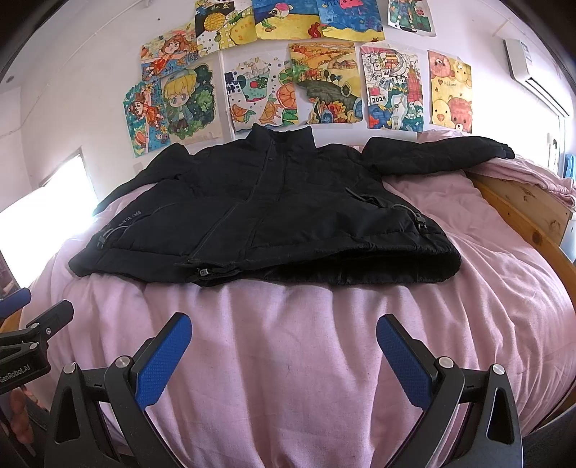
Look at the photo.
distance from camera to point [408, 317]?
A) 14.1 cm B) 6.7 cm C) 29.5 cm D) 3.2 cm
A) 14.1 cm
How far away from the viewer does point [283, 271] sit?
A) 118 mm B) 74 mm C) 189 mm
C) 189 mm
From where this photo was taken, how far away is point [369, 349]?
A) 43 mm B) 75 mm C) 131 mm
C) 131 mm
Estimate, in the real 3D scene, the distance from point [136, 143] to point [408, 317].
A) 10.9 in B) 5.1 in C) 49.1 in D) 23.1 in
C) 49.1 in
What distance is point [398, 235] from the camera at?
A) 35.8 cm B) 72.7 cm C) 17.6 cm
C) 17.6 cm
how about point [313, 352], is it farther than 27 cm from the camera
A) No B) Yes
A) No
